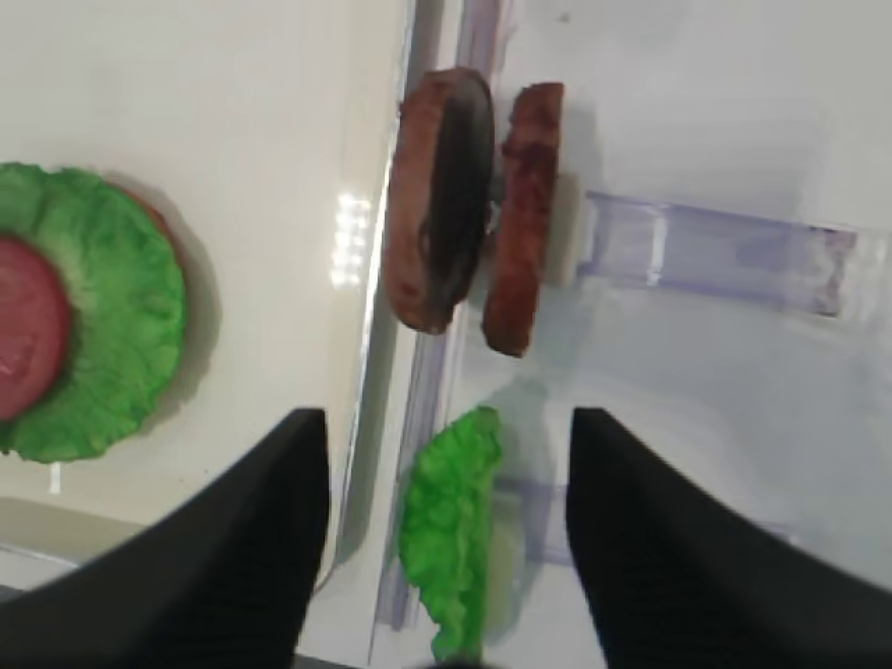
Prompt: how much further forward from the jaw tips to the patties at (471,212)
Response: Something like 5.5 in.

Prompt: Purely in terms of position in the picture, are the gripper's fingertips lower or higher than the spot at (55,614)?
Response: In the picture, the gripper's fingertips appear higher than the spot at (55,614).

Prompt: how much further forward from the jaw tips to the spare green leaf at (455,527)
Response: Something like 4.9 in.

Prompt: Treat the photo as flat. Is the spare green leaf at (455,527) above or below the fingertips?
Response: The spare green leaf at (455,527) appears below the fingertips in the photo.

